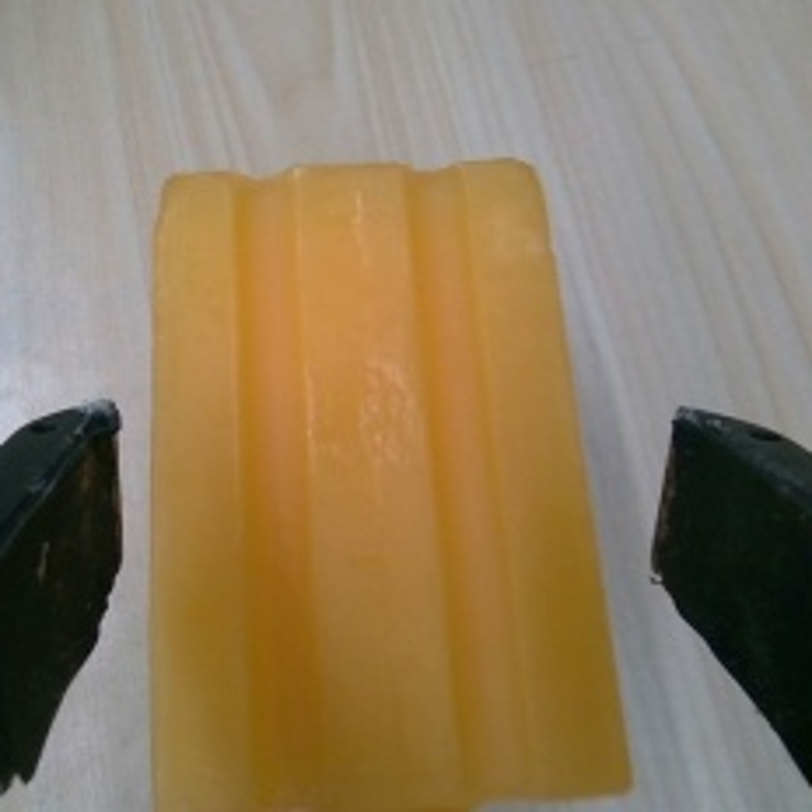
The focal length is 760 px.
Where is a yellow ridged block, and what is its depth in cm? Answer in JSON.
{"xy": [383, 652], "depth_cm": 11.4}
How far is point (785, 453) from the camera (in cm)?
8.2
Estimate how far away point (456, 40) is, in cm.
25.1
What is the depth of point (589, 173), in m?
0.236
